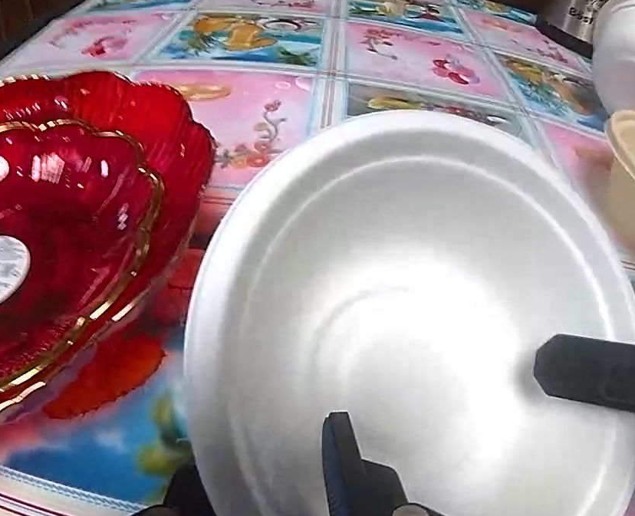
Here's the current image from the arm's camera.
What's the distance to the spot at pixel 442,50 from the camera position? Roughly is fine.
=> 396 mm
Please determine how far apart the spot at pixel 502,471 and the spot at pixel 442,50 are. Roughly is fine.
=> 377 mm
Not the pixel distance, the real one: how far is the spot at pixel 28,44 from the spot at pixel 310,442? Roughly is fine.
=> 457 mm
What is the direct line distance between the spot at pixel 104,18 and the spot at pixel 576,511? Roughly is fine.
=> 531 mm
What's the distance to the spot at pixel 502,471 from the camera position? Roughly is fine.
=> 126 mm
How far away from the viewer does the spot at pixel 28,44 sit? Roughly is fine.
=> 365 mm
